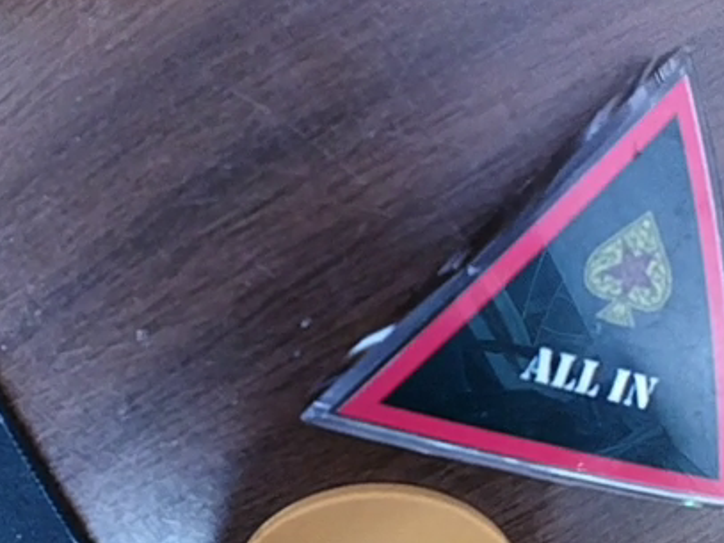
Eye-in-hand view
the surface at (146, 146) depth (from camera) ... 3.0 inches.
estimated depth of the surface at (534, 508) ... 3.3 inches.
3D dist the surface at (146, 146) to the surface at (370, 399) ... 1.8 inches.
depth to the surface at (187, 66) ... 3.0 inches.
